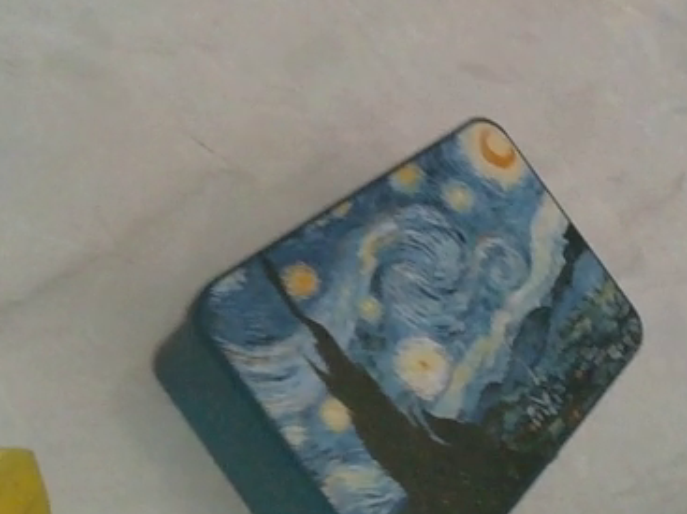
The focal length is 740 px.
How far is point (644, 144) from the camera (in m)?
0.522
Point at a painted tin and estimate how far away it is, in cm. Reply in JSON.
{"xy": [384, 374], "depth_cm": 26.0}
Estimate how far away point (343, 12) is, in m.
0.428
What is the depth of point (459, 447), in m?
0.262
